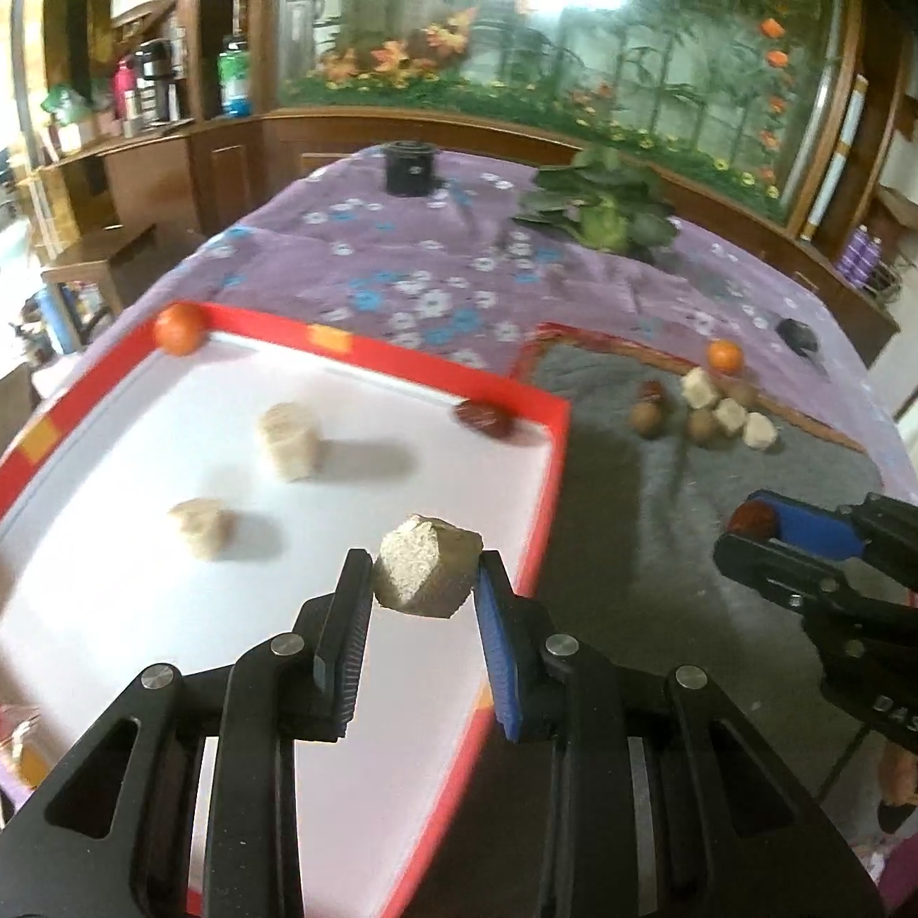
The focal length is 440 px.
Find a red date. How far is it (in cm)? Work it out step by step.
Location: (487, 419)
Edges: (457, 404), (516, 430)
Span in pixels = sqrt((516 - 457)^2 + (430 - 404)^2) = 64 px
Actual span ≈ 3.3 cm
Depth = focal length * actual span / span in pixels = 440 * 3.3 / 64 = 22.7 cm
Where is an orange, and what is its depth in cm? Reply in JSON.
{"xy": [180, 328], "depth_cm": 23.7}
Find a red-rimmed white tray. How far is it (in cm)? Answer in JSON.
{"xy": [399, 360], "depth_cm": 22.8}
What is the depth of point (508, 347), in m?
0.283
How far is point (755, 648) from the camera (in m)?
0.161
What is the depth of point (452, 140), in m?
1.007
